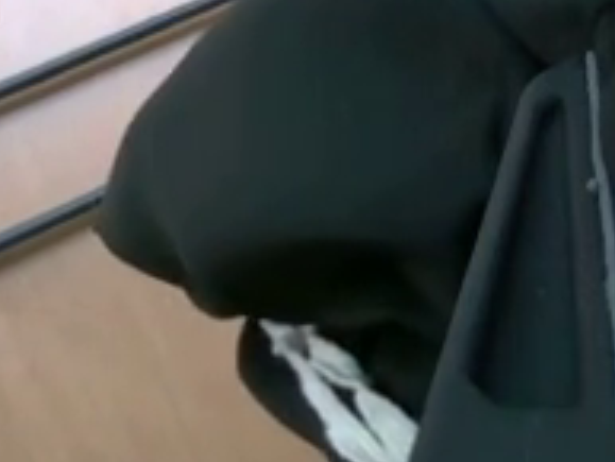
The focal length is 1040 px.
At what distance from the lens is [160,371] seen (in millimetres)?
1453

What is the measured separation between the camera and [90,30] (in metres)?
1.52

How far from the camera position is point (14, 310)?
146.1 cm

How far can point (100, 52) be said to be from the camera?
4.943 feet

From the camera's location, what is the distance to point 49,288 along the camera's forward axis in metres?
1.47

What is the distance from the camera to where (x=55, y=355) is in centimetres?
145.3

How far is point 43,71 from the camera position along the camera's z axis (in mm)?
1500

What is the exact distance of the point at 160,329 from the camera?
1.46m
